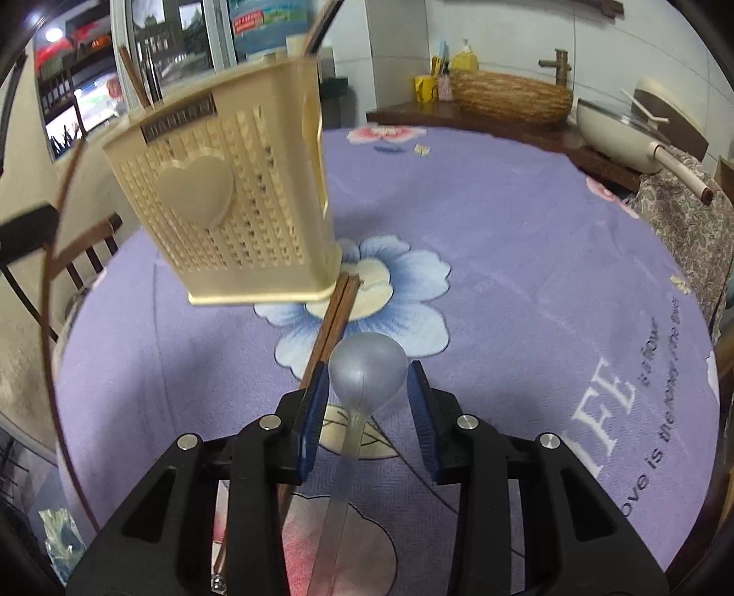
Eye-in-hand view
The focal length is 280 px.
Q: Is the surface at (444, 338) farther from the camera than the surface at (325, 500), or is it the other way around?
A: the surface at (444, 338)
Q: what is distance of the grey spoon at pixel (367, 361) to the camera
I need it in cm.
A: 12.1 cm
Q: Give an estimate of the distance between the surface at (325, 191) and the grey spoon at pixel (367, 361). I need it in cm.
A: 11.8 cm
